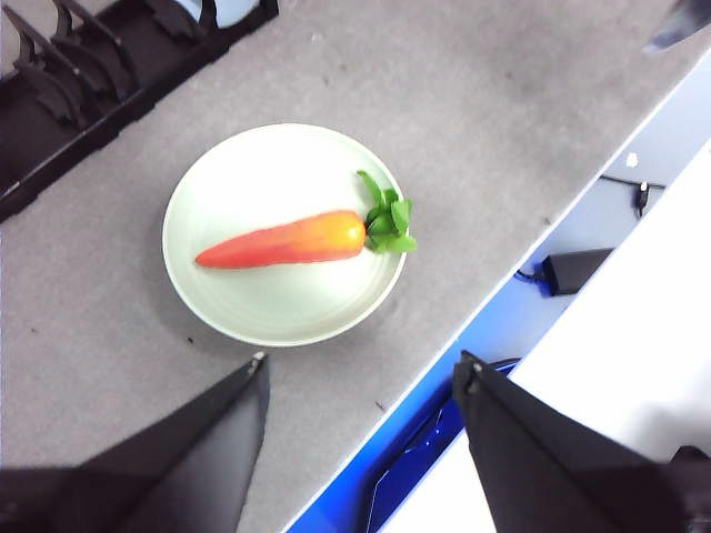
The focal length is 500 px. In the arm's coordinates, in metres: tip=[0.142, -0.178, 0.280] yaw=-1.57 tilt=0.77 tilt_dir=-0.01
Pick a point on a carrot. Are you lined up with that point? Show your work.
Carrot: at (283, 240)
Going straight down, the gripper lands at: (363, 457)
Gap right in the image ≈ -0.063 m
Gap up in the image ≈ 0.160 m
Image right, in the arm's axes = (cos(yaw), sin(yaw)) = (cos(-1.57), sin(-1.57)) = (0.001, -1.000)
Image up, in the arm's axes = (-sin(yaw), cos(yaw)) = (1.000, 0.001)
Move = gap right · image right + gap up · image up = -0.063 · (0.001, -1.000) + 0.160 · (1.000, 0.001) = (0.160, 0.063) m
New position = tip + move = (0.142, -0.178) + (0.160, 0.063) = (0.302, -0.115) m
Distance to move = √(0.160² + 0.063²) = 0.172 m
Lined up (within 0.02 m)? 0.172 ≥ 0.02, so no
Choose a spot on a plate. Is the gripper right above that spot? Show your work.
Plate: at (268, 301)
Going straight down, the gripper lands at: (363, 457)
Gap right in the image ≈ -0.078 m
Gap up in the image ≈ 0.120 m
Image right, in the arm's axes = (cos(yaw), sin(yaw)) = (cos(-1.57), sin(-1.57)) = (0.001, -1.000)
Image up, in the arm's axes = (-sin(yaw), cos(yaw)) = (1.000, 0.001)
Move = gap right · image right + gap up · image up = -0.078 · (0.001, -1.000) + 0.120 · (1.000, 0.001) = (0.120, 0.078) m
New position = tip + move = (0.142, -0.178) + (0.120, 0.078) = (0.262, -0.100) m
Distance to move = √(0.120² + 0.078²) = 0.143 m
Lined up (within 0.02 m)? 0.143 ≥ 0.02, so no
